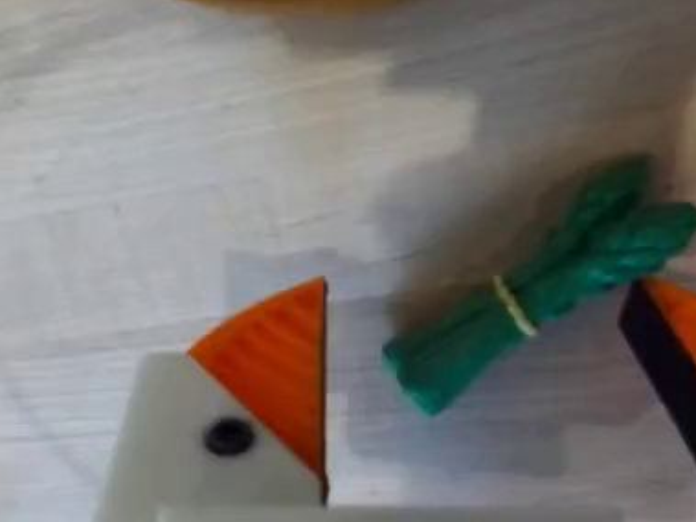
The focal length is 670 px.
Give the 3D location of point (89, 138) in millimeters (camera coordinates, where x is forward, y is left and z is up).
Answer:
(223, 87, 41)

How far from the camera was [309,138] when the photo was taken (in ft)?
0.704

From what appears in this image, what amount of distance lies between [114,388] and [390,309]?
0.352 feet

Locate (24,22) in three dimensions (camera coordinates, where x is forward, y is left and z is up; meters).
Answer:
(0.217, 0.106, 0.078)

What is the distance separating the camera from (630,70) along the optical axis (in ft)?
0.654

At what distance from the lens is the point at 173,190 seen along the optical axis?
0.224 meters

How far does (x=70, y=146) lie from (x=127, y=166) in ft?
0.069

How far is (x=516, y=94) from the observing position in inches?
8.04

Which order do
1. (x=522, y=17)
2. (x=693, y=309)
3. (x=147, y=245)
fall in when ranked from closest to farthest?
1. (x=693, y=309)
2. (x=522, y=17)
3. (x=147, y=245)

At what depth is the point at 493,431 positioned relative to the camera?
230 millimetres

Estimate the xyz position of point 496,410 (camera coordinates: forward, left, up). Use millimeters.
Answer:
(228, -50, -51)

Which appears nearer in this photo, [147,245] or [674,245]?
[674,245]

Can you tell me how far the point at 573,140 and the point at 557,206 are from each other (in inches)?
0.80

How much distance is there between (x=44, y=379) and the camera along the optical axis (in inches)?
9.71

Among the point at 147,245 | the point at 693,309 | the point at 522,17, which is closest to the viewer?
the point at 693,309

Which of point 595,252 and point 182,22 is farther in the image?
point 182,22

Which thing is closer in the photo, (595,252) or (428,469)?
(595,252)

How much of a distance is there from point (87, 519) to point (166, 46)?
183 millimetres

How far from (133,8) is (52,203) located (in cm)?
7.2

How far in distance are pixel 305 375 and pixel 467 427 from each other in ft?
0.322

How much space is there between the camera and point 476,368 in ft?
0.667

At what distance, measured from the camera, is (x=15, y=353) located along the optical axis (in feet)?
0.805

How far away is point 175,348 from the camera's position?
23.8 centimetres
